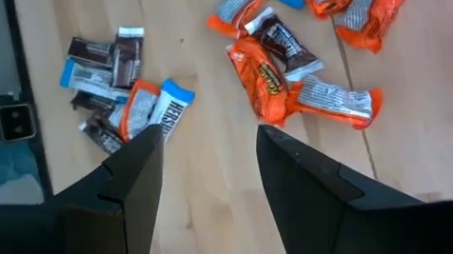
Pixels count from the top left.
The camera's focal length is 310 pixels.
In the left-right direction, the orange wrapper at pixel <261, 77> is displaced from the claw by 53 millimetres right.
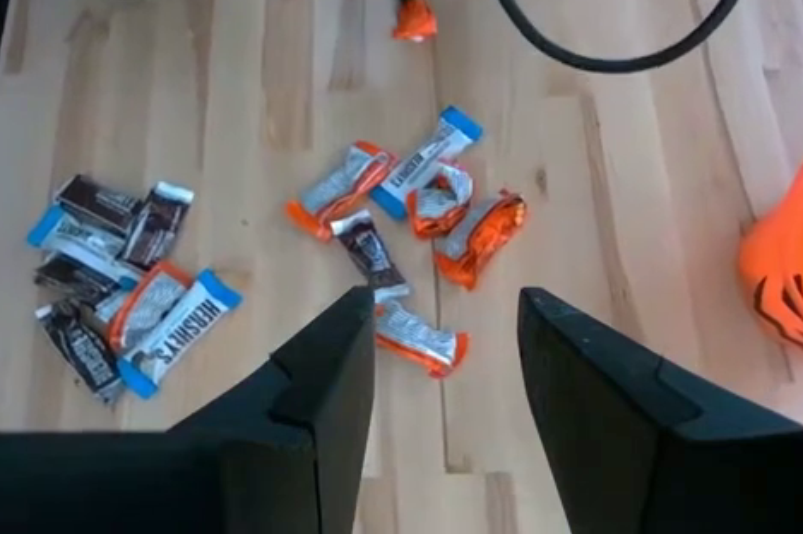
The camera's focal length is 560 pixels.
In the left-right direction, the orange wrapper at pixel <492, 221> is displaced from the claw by 47 millimetres right.
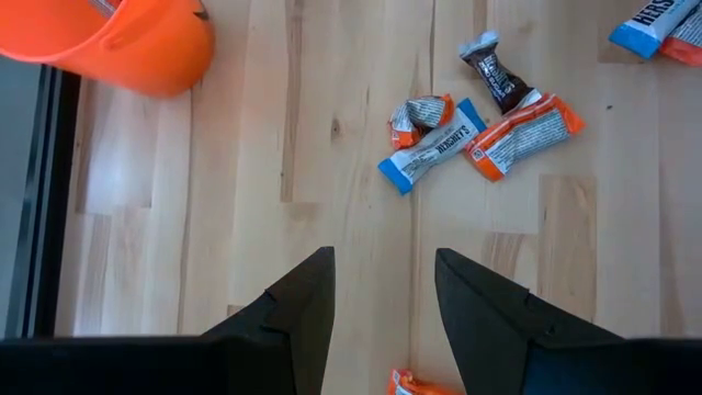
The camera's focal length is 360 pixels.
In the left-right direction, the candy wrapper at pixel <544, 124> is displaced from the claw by 137 millimetres right.
